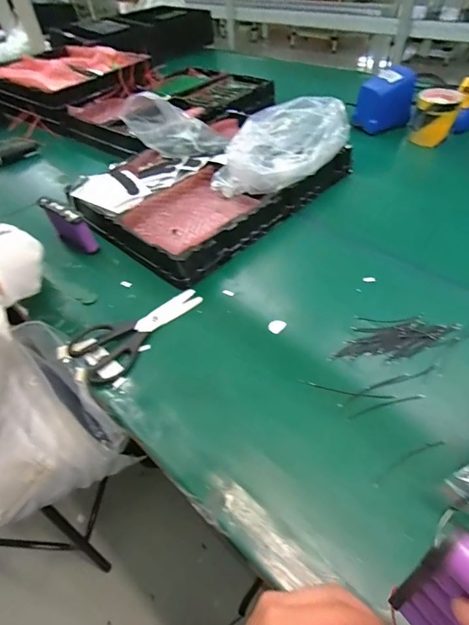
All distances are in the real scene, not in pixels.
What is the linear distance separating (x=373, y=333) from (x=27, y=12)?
65.21 inches

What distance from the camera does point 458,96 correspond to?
0.82m

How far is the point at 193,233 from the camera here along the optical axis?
2.141 feet

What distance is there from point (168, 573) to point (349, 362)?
2.934ft

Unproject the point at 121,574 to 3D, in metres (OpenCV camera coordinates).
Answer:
(-0.306, 0.711, 1.014)

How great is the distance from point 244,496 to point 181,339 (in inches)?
8.70

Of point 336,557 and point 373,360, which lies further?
point 373,360

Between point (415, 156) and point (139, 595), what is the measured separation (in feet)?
4.47

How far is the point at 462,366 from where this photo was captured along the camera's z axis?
0.47 m

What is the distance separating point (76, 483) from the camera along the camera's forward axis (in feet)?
2.03

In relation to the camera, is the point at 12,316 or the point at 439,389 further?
the point at 12,316

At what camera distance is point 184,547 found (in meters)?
1.04

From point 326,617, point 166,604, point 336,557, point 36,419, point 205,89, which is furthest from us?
point 205,89

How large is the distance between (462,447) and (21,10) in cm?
180.6

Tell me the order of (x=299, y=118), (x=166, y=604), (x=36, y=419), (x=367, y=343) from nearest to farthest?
1. (x=367, y=343)
2. (x=36, y=419)
3. (x=299, y=118)
4. (x=166, y=604)

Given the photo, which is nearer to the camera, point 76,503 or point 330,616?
point 330,616

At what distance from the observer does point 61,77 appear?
1.12 meters

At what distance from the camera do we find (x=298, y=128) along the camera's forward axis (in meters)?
0.67

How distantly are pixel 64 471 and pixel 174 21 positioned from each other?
1.73 metres

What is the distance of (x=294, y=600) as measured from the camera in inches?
10.35

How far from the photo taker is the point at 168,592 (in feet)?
3.21

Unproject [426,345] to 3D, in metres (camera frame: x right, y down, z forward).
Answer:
(0.251, 0.043, 0.489)

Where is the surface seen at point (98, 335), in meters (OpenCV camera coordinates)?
(-0.189, 0.032, 0.520)
